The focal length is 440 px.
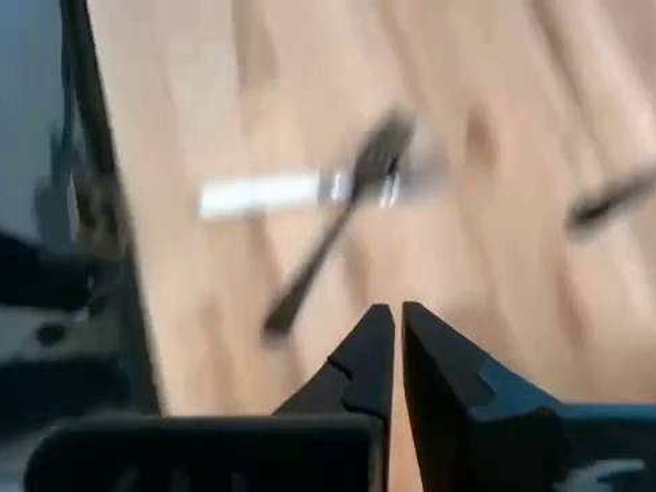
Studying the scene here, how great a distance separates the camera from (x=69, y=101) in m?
0.352

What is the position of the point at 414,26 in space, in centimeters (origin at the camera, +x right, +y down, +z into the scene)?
(6.4, -16.1, 32.1)

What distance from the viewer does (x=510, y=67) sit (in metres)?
0.304

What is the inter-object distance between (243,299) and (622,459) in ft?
0.913

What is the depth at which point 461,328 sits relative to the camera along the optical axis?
275 mm

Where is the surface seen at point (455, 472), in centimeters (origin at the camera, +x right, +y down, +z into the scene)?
(1.9, 3.3, 6.4)

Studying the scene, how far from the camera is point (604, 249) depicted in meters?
0.271

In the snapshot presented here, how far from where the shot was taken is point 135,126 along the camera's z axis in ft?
1.112

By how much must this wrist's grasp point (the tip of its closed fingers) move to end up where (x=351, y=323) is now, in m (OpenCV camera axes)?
(-0.001, 0.031, 0.178)

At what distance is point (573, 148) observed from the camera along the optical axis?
11.28 inches

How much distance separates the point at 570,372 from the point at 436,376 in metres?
0.237

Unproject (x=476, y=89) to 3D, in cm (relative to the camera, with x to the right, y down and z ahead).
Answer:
(10.4, -11.0, 30.5)

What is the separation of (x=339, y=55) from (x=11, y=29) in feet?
0.896

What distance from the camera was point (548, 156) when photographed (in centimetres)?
28.8

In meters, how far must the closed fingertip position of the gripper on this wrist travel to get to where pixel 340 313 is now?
0.182

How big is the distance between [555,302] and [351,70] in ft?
0.696

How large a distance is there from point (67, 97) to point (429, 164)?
0.925 ft

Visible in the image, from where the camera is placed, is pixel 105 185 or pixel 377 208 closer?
pixel 377 208

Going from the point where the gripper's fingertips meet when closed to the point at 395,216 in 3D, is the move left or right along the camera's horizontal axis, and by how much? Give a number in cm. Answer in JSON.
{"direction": "right", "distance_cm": 2.9}

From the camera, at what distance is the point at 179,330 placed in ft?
0.993

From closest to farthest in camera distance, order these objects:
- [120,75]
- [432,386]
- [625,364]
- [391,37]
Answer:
[432,386] → [625,364] → [391,37] → [120,75]

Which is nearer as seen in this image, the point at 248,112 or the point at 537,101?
the point at 537,101

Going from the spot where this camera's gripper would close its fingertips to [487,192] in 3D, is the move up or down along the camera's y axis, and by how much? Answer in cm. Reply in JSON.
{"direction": "up", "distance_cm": 5.5}

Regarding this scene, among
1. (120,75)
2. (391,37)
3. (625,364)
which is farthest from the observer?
(120,75)

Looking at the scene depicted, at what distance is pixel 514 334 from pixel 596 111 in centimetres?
16.2

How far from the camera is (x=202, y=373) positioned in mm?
295

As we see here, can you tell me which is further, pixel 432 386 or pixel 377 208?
pixel 377 208
